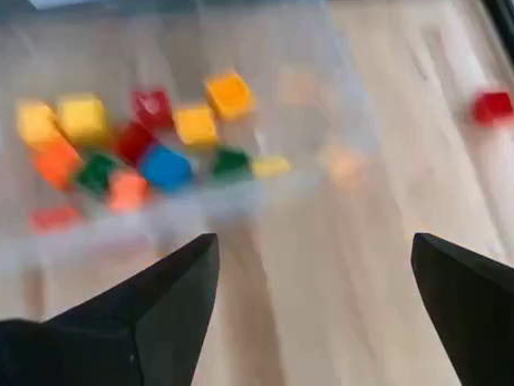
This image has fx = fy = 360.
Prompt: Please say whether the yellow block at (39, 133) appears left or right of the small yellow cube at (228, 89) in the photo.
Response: left

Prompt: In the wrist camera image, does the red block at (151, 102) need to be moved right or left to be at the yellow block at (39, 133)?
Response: left

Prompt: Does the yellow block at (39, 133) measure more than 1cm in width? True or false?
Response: true

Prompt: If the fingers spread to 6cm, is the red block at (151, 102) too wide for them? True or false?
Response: false

